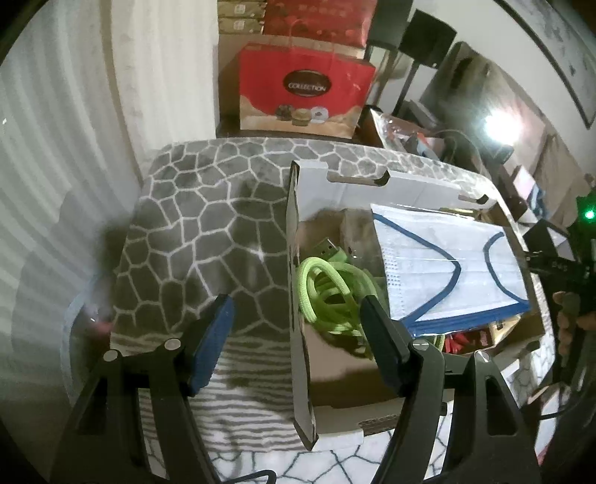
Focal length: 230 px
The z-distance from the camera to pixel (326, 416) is 4.1 in.
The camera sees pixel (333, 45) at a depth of 17.2 in.
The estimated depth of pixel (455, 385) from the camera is 2.2 in.
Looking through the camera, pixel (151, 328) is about 5.7 in away.
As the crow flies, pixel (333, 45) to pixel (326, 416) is 27.7 in.
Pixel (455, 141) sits 25.9 in from the camera.
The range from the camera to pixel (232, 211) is 8.2 in.
